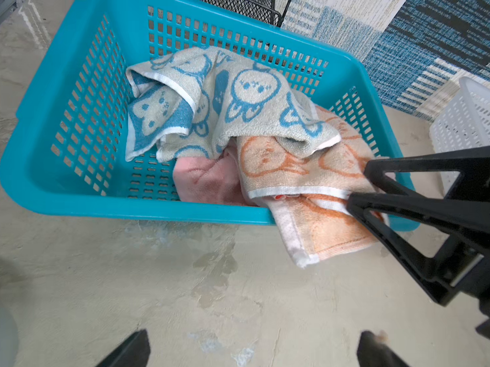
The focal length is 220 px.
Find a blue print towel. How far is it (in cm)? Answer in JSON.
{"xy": [207, 95], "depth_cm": 26.7}
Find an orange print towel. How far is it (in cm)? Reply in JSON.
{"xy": [305, 188], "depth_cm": 17.1}
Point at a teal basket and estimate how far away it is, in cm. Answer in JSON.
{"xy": [66, 170], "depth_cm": 17.2}
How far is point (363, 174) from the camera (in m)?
0.190
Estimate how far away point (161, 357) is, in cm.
20.1
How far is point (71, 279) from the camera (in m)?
0.204
